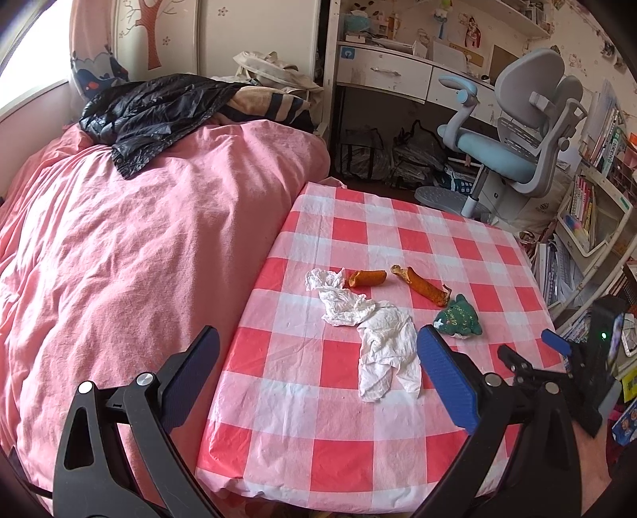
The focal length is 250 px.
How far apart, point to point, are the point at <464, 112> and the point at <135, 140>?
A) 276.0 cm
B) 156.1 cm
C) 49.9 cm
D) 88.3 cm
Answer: D
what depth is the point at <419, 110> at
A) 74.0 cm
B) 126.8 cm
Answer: B
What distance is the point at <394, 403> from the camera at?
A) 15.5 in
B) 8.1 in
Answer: B
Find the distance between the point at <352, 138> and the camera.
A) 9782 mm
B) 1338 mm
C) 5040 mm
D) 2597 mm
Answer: B
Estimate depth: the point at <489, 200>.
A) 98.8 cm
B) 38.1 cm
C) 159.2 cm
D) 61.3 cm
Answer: A
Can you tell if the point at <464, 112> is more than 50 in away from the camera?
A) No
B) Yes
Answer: A
